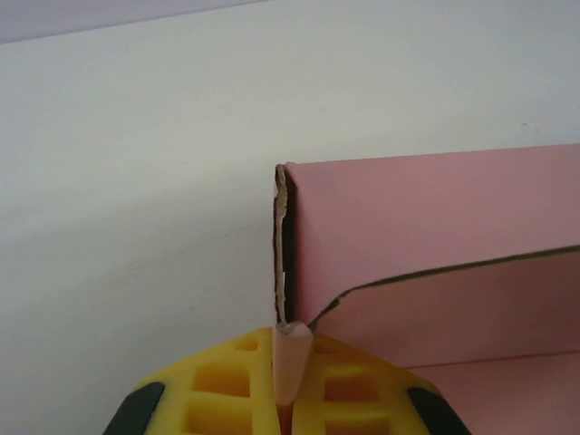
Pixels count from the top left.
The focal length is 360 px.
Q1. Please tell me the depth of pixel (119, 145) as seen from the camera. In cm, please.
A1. 23.0cm from the camera.

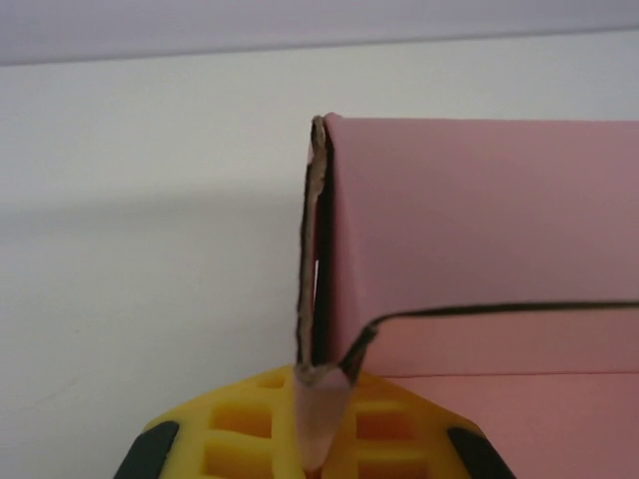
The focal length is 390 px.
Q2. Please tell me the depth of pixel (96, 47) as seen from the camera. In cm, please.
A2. 38.0cm from the camera.

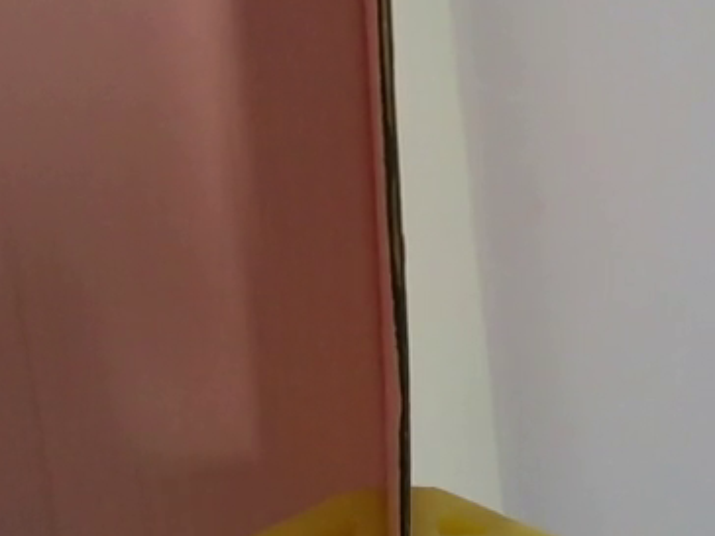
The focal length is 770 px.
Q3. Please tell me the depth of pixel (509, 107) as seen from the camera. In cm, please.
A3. 43.3cm from the camera.

